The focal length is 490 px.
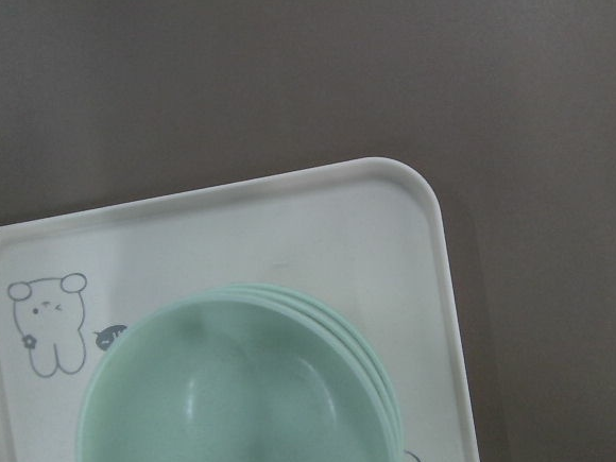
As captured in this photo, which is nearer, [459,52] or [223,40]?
[459,52]

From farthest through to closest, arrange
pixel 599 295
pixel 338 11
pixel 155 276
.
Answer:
pixel 155 276 > pixel 338 11 > pixel 599 295

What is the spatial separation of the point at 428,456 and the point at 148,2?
0.303m

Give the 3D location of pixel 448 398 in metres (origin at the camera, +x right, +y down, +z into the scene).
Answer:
(0.073, 0.087, 0.253)

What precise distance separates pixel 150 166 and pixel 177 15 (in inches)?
3.55

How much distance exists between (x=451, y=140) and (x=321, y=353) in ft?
0.420

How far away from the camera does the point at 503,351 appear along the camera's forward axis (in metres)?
0.250

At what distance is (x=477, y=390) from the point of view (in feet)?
0.829

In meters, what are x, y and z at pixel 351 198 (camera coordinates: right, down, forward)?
(0.023, -0.018, 0.265)

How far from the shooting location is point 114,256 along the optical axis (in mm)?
301

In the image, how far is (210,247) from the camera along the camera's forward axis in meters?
0.286

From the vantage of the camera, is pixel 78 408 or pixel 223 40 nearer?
pixel 223 40

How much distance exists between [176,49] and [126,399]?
19.6cm

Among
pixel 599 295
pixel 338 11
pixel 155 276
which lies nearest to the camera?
pixel 599 295

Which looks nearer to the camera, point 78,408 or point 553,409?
point 553,409

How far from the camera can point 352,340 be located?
25.1cm

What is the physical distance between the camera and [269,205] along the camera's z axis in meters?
0.277

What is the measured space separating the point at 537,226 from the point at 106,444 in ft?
0.751

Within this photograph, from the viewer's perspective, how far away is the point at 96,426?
0.713 ft

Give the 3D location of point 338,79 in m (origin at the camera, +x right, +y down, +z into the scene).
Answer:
(0.017, -0.083, 0.269)

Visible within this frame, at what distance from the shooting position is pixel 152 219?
29.5 cm

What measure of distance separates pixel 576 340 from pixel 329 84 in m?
0.184

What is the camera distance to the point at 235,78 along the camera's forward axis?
28.3 cm
